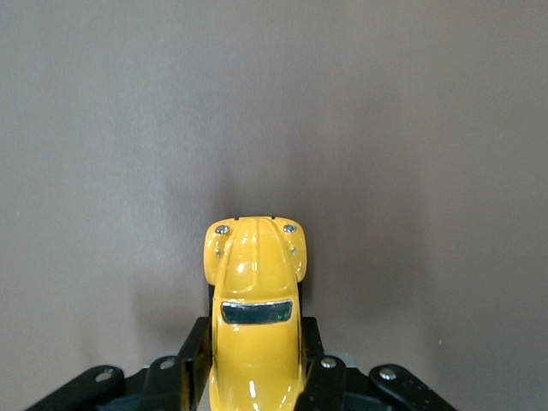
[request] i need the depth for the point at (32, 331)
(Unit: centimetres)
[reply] 15.8 centimetres
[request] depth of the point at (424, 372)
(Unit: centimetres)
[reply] 18.1 centimetres
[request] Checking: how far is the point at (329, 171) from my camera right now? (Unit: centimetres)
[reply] 16.9 centimetres
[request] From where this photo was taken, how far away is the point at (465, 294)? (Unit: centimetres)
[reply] 18.0 centimetres
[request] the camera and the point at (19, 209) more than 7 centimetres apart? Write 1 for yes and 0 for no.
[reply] 1
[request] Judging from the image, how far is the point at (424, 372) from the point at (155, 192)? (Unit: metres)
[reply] 0.172 metres
